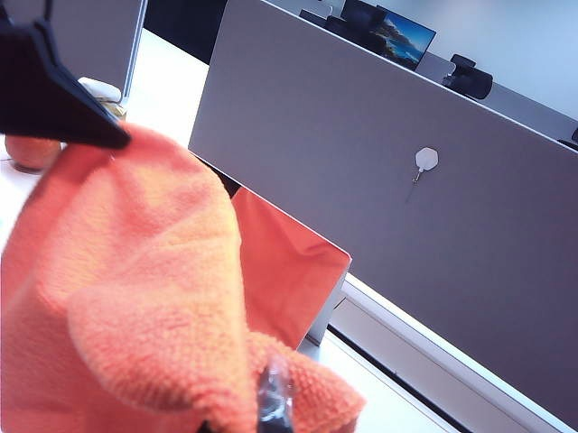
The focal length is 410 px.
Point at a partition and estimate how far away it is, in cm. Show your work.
Location: (406, 207)
Endpoints: (358, 278), (480, 105)
Size in the image = √((480 - 358)² + (278 - 105)²) = 212 px
True size ≈ 31.6 cm
Distance = focal length × true size / size in the image = 410 × 31.6 / 212 = 61.1 cm
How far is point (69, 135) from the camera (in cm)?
23.5
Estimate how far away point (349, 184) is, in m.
0.650
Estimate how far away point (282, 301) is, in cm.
34.6
